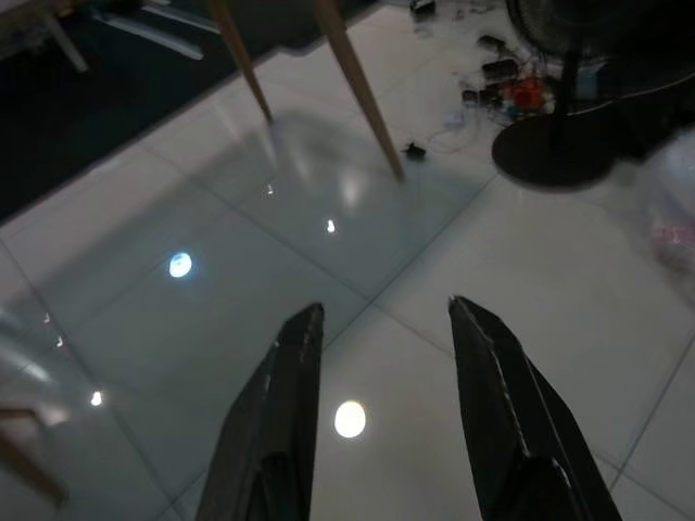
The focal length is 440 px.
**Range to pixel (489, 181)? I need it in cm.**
116 centimeters

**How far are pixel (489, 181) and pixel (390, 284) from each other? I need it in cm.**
42 centimeters

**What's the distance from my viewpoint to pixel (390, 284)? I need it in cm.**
99 centimeters

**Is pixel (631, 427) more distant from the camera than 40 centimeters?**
yep

